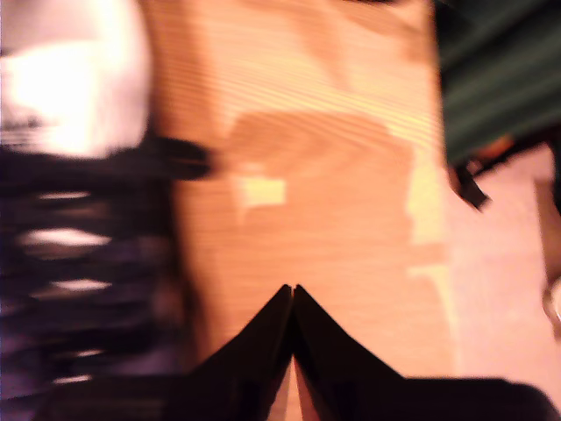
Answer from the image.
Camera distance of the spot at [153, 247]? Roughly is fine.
0.22 m.

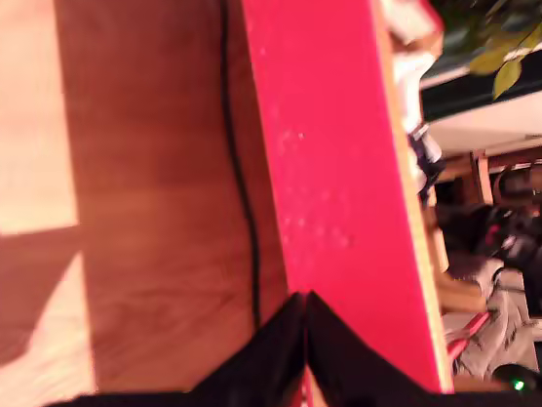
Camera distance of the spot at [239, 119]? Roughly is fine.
0.35 m.

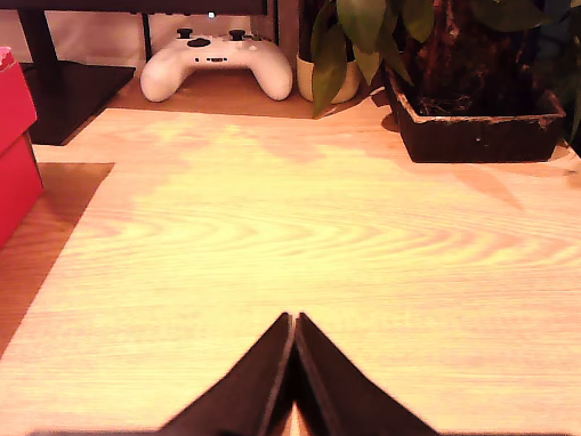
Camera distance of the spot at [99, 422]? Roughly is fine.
0.25 m.

